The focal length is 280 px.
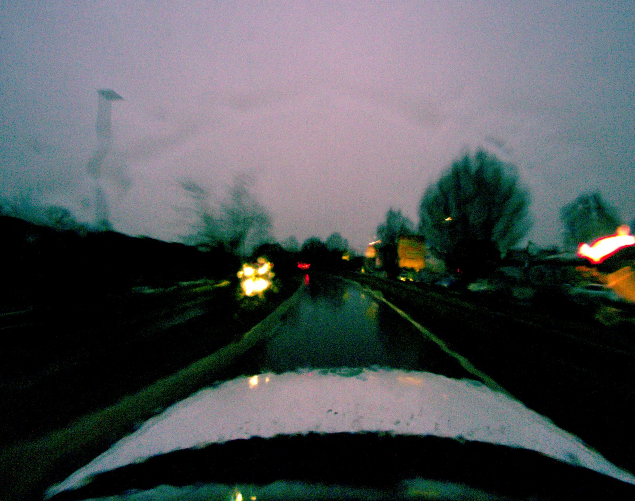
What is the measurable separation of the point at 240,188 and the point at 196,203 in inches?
42.2

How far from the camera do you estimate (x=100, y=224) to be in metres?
11.7

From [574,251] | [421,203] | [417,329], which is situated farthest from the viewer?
[574,251]

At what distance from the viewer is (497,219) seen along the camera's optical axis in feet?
37.4

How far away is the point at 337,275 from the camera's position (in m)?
32.5

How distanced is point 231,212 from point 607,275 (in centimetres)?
4712

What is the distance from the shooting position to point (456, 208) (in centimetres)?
1263

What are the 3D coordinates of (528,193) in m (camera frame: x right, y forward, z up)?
(8.92, 11.29, 2.37)

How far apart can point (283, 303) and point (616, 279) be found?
48049 mm

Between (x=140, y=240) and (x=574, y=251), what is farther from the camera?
(x=574, y=251)

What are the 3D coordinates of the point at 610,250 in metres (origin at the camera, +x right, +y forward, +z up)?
(36.04, 31.78, 0.07)

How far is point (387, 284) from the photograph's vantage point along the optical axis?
49.1ft

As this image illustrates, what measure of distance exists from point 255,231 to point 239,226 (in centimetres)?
76

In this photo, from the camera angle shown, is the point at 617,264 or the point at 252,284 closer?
the point at 252,284

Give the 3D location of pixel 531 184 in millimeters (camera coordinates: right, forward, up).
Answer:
(9051, 11323, 2757)

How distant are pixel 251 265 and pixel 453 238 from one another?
9.24 m

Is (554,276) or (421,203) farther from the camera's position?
(554,276)

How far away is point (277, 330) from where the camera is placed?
21.5ft

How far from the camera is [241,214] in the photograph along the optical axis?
8.26 meters

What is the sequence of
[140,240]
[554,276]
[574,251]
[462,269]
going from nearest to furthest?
1. [462,269]
2. [140,240]
3. [554,276]
4. [574,251]

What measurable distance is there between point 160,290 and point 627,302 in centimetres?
3240

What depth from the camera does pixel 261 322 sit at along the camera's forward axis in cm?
677

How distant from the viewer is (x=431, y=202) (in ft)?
41.5
